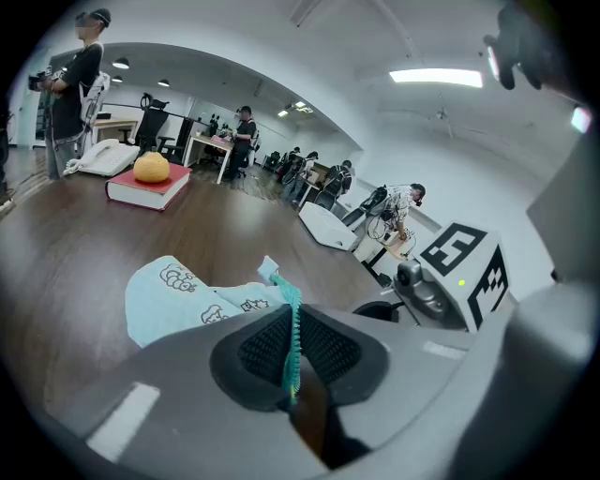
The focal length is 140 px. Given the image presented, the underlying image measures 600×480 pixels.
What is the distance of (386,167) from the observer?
8.476ft

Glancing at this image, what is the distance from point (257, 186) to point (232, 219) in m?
3.741

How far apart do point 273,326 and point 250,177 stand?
4.727 meters

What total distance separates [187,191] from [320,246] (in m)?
0.530

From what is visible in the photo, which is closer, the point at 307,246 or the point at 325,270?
the point at 325,270

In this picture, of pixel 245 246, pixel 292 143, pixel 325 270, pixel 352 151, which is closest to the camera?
pixel 245 246

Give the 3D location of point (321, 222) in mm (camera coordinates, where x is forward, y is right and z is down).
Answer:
(585, 108, -60)

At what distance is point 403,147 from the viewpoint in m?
2.275

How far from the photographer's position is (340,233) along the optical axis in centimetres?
59.2

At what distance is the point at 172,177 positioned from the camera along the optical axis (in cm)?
32.4

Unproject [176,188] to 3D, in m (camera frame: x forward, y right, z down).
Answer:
(0.342, -0.362, -0.146)

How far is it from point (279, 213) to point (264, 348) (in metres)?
0.601

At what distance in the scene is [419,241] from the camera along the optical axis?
200.5 cm

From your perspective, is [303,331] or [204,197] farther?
[204,197]

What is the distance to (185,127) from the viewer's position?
155.9 cm

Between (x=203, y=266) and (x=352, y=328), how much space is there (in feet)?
0.850

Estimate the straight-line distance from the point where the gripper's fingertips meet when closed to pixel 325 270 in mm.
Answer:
331

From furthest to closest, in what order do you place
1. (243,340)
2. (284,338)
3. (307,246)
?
(307,246) → (284,338) → (243,340)

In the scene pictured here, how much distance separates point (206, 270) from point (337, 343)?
24.5cm

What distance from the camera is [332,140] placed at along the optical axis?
151.74 inches

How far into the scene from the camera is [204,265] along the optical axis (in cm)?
23.2

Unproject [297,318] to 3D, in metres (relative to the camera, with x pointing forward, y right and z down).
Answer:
(0.104, 0.002, 0.066)

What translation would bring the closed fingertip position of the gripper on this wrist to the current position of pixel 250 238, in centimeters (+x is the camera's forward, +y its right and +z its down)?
(26.3, -12.9, -4.8)

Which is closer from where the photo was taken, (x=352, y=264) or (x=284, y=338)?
(x=284, y=338)

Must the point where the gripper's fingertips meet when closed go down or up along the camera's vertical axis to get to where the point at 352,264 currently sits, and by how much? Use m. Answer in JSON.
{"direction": "down", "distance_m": 0.066}

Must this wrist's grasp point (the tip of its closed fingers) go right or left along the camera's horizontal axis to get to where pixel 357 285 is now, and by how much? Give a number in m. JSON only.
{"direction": "right", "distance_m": 0.203}

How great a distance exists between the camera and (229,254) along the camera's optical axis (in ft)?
0.941
